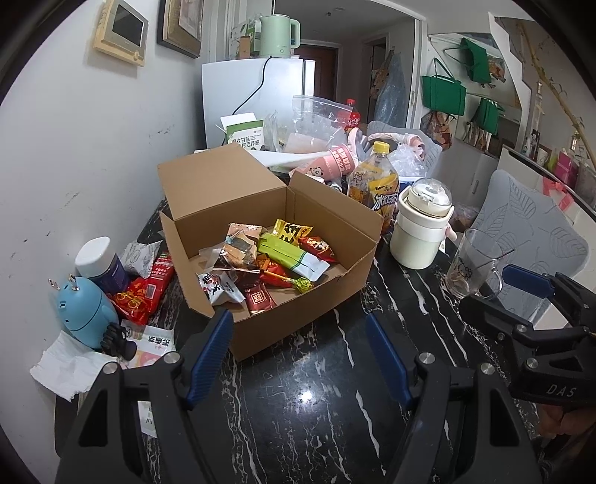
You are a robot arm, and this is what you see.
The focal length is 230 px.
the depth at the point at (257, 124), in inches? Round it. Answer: 25 inches
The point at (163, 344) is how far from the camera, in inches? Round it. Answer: 10 inches
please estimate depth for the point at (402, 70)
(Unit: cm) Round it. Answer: 148 centimeters
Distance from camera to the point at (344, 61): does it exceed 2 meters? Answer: yes
